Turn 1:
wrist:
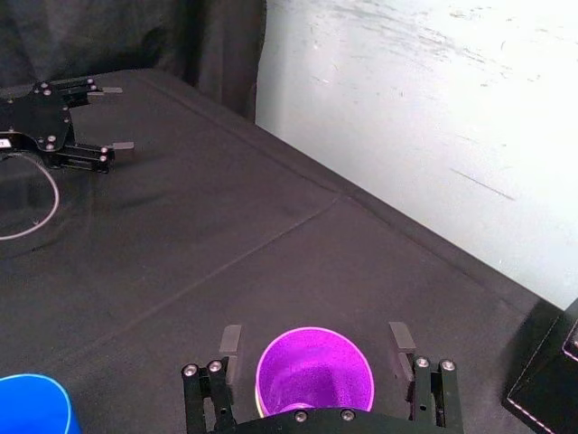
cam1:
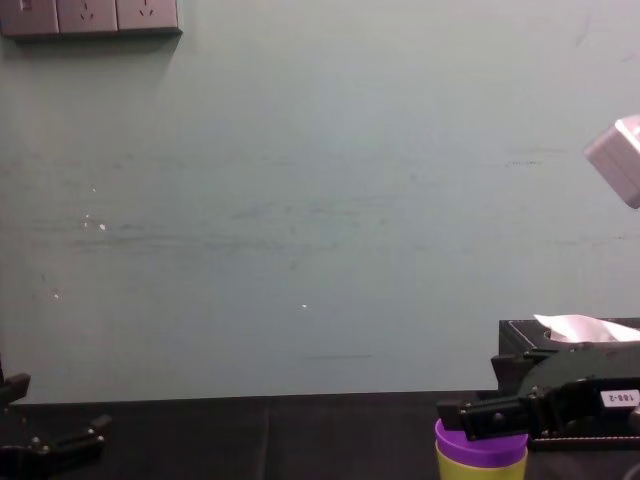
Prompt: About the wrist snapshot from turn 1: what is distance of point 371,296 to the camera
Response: Roughly 35.9 centimeters.

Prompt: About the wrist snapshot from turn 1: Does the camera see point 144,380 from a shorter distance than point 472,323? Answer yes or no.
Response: Yes.

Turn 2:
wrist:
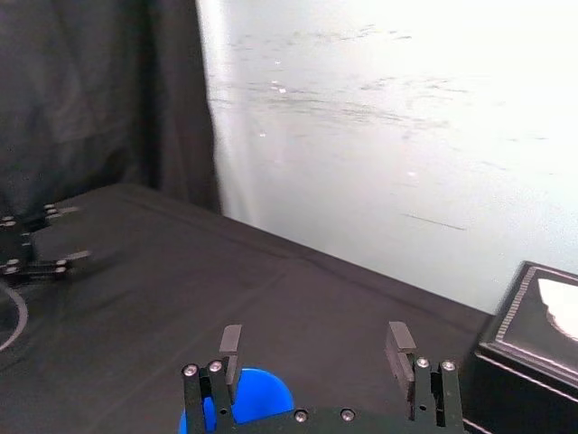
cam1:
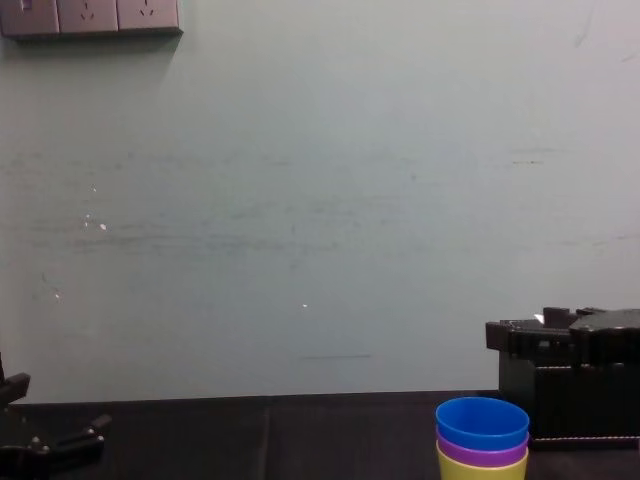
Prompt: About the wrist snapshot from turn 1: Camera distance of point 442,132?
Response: Roughly 65.2 centimeters.

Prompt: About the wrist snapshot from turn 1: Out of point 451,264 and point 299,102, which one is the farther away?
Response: Point 299,102.

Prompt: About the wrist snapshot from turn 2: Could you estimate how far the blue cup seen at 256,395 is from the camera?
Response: Roughly 24.4 centimeters.

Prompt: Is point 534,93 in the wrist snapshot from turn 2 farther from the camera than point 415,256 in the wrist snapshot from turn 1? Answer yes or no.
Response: Yes.

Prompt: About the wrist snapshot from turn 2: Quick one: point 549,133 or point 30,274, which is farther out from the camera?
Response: Point 549,133.

